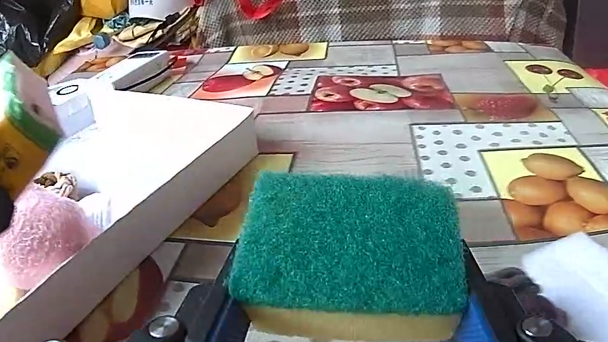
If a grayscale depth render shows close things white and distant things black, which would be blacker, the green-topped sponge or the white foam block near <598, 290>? the white foam block
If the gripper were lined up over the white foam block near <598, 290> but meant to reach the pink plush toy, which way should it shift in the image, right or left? left
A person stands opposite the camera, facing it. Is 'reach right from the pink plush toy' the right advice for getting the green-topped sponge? no
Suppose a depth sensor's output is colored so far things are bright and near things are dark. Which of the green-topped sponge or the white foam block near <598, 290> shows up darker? the green-topped sponge
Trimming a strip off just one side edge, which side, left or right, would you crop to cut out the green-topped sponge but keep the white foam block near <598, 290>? left
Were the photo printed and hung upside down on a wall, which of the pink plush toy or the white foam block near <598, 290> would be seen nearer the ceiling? the white foam block
